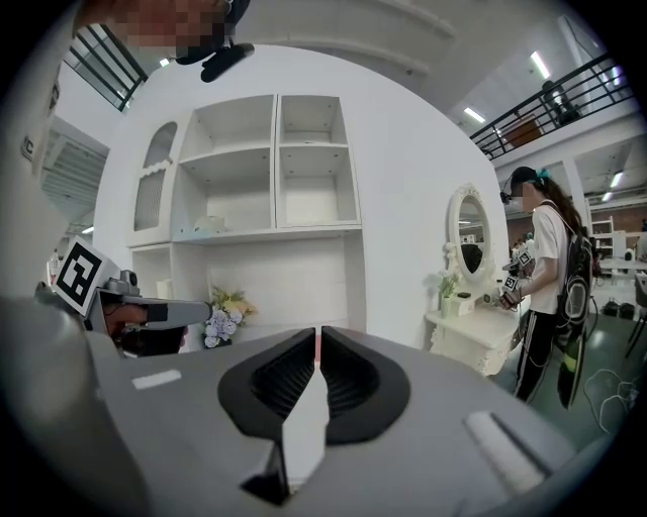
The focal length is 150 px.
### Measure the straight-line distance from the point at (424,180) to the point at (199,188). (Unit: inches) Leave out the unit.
49.9

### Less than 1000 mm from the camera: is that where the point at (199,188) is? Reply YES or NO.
YES

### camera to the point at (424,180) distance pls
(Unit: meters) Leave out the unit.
0.812

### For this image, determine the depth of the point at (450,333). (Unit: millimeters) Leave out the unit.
623

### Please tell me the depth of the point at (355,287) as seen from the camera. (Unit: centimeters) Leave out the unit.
62.0

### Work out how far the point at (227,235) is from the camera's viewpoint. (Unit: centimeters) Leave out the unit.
45.5

